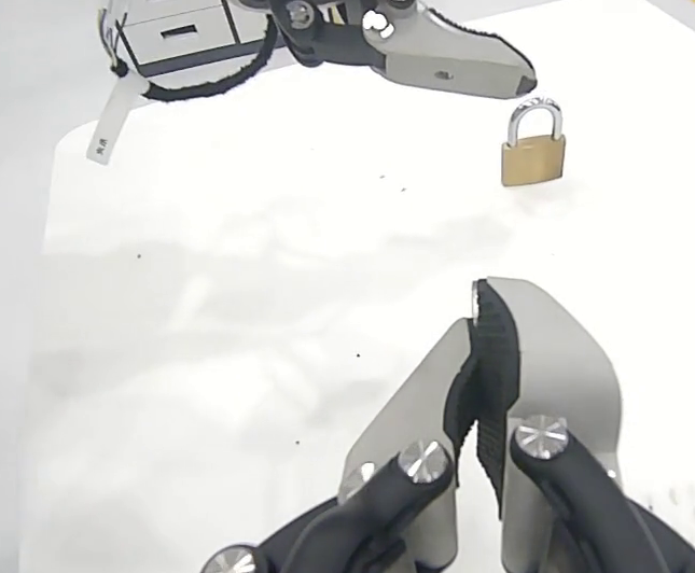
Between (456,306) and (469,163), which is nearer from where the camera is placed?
(456,306)

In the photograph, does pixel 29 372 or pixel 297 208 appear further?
pixel 297 208

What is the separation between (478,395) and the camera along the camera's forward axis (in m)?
0.10

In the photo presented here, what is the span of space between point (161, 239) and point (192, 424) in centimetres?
16.4

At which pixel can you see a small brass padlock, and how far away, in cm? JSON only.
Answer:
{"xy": [532, 148], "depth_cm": 33.8}

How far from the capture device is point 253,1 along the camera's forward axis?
0.600 ft

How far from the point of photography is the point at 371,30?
16.3 cm

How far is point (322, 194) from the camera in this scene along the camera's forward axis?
0.40 metres

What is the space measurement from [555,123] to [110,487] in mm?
335

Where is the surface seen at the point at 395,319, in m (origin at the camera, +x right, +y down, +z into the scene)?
(0.029, 0.017, 0.306)

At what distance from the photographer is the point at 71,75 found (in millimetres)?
2319

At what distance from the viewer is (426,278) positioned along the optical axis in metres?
0.32

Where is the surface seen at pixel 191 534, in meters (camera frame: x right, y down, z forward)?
(-0.074, 0.116, 0.250)

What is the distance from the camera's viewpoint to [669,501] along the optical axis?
0.20 meters

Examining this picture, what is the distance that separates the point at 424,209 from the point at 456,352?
0.27 metres

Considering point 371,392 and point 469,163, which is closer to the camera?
point 371,392

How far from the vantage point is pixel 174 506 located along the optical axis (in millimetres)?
261

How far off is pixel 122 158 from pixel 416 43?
39.5 centimetres
